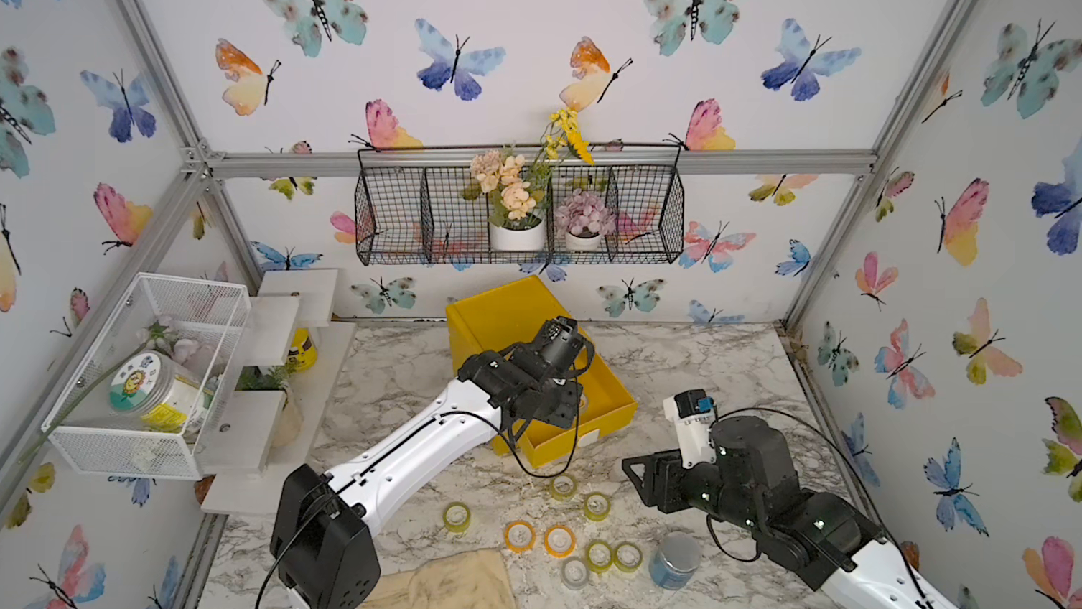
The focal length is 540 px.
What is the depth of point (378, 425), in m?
1.068
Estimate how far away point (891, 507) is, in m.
0.981
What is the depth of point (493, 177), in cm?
83.8
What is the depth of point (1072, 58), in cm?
63.7
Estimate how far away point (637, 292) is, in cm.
121.2
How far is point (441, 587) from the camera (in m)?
0.858
